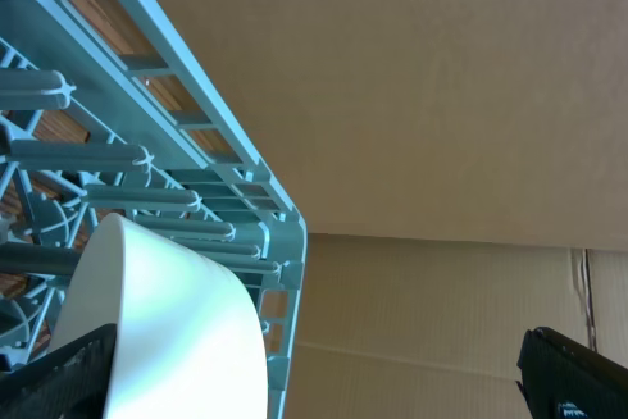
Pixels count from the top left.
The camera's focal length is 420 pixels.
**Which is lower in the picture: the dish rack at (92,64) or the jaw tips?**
the jaw tips

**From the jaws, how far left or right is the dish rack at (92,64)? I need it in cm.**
11.9 to the left

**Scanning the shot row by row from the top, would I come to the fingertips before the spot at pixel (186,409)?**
yes

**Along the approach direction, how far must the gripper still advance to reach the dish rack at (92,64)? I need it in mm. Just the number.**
146

